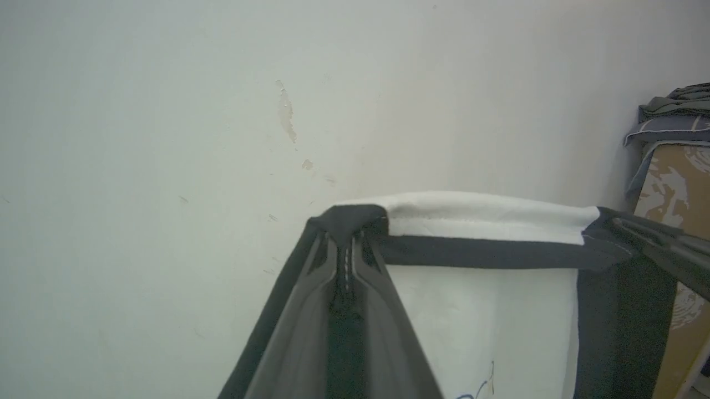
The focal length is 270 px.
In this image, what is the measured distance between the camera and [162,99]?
11.87 inches

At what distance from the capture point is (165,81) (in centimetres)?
30.3

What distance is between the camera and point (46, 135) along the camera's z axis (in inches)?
10.71
